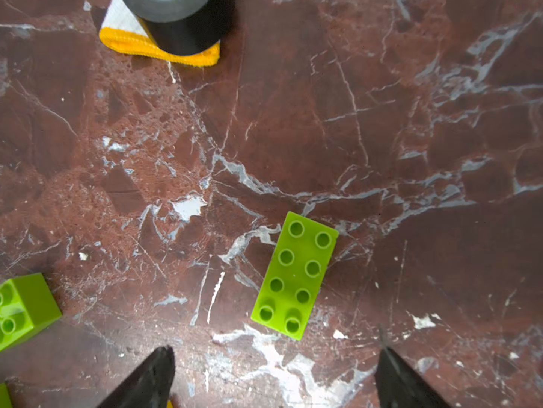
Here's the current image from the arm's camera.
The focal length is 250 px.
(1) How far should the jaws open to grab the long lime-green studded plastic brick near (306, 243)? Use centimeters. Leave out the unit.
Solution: 3.2
